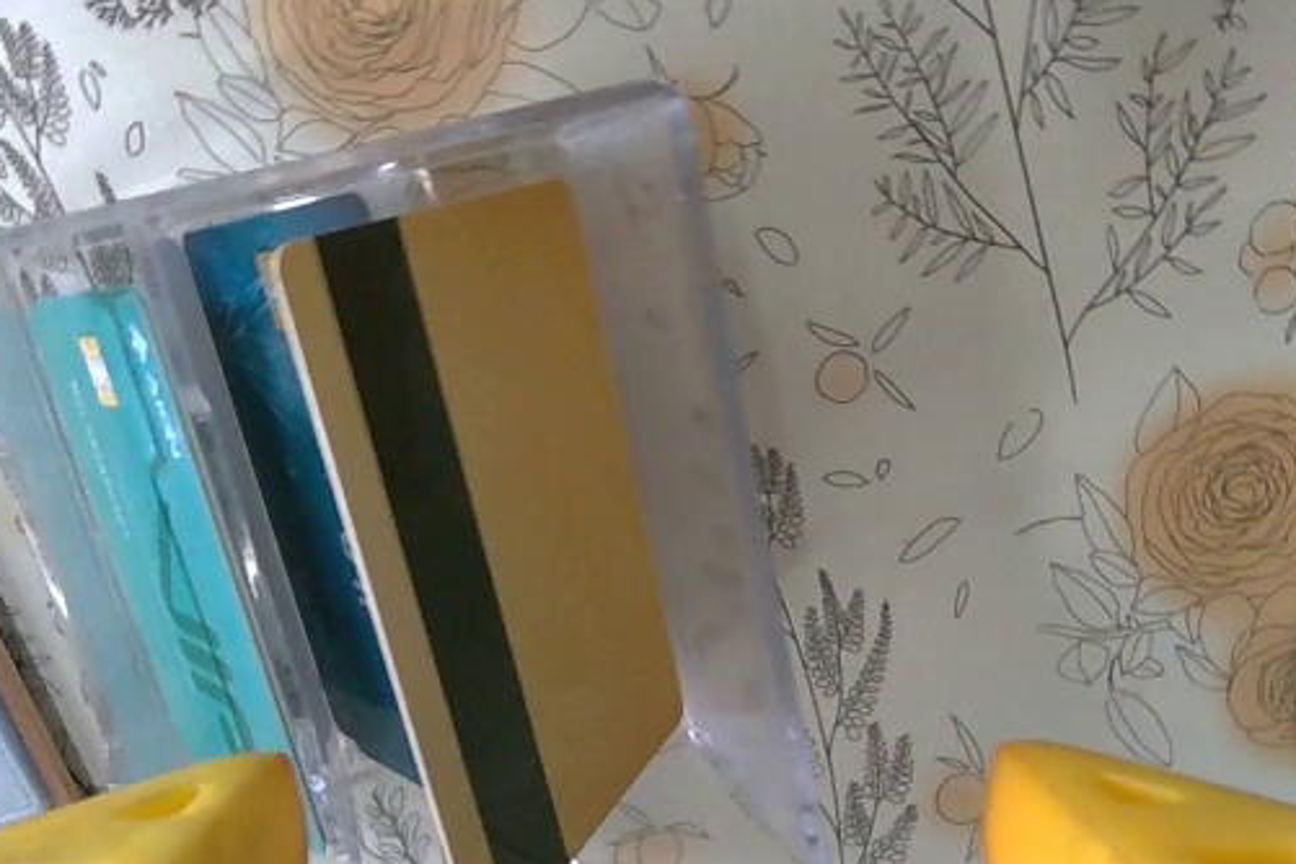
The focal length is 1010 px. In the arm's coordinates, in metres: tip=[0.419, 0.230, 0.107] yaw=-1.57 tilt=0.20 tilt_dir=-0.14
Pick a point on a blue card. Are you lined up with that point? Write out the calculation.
Blue card: at (265, 464)
Where the gripper would land: (623, 489)
Error right in the image ≈ -0.051 m
Error up in the image ≈ 0.017 m
Image right, in the arm's axes = (cos(yaw), sin(yaw)) = (cos(-1.57), sin(-1.57)) = (0.001, -1.000)
Image up, in the arm's axes = (-sin(yaw), cos(yaw)) = (1.000, 0.001)
Move = error right × image right + error up × image up = -0.051 × (0.001, -1.000) + 0.017 × (1.000, 0.001) = (0.017, 0.051) m
Target = tip + move = (0.419, 0.230) + (0.017, 0.051) = (0.436, 0.281) m
Length of the move = √(0.017² + 0.051²) = 0.054 m
Lined up (within 0.02 m)? 0.054 ≥ 0.02, so no
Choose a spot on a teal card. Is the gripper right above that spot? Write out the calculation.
Teal card: at (122, 516)
Where the gripper would land: (623, 489)
Error right in the image ≈ -0.081 m
Error up in the image ≈ 0.003 m
Image right, in the arm's axes = (cos(yaw), sin(yaw)) = (cos(-1.57), sin(-1.57)) = (0.001, -1.000)
Image up, in the arm's axes = (-sin(yaw), cos(yaw)) = (1.000, 0.001)
Move = error right × image right + error up × image up = -0.081 × (0.001, -1.000) + 0.003 × (1.000, 0.001) = (0.003, 0.081) m
Target = tip + move = (0.419, 0.230) + (0.003, 0.081) = (0.422, 0.311) m
Length of the move = √(0.003² + 0.081²) = 0.081 m
Lined up (within 0.02 m)? 0.081 ≥ 0.02, so no
